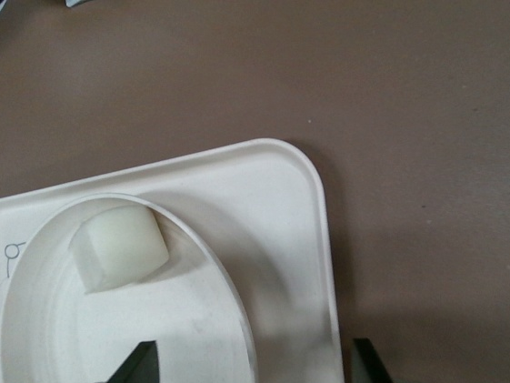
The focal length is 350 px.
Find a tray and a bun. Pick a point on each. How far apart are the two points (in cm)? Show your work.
Tray: at (286, 236), depth ≈ 19.2 cm
Bun: at (118, 246), depth ≈ 19.1 cm
Difference in the image plane ≈ 9.2 cm
Depth difference = 19.2 − 19.1 = 0.1 cm
Distance = √(difference in the image plane² + depth difference²) = √(9.2² + 0.1²) = 9.2 cm
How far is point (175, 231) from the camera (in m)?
0.215
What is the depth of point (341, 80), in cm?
18.2
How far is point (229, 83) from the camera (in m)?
0.209
